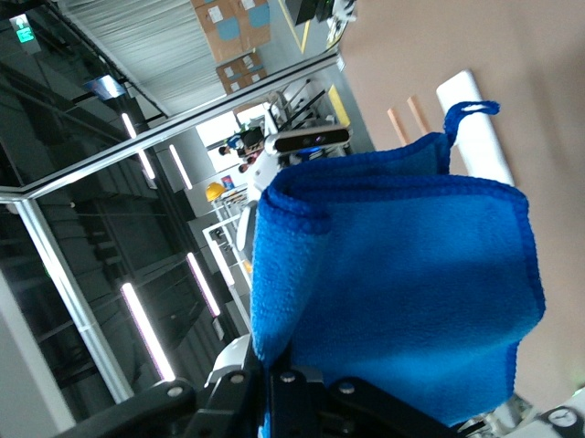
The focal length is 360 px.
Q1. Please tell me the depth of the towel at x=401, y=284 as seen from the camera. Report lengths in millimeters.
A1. 153 mm

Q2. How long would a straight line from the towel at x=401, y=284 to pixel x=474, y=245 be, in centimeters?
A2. 3.7 cm

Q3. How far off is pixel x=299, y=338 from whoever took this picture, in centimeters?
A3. 14.7 cm

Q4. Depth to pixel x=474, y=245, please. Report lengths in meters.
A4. 0.156 m

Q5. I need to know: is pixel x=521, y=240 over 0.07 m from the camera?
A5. Yes

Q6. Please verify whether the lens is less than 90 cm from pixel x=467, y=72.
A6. Yes

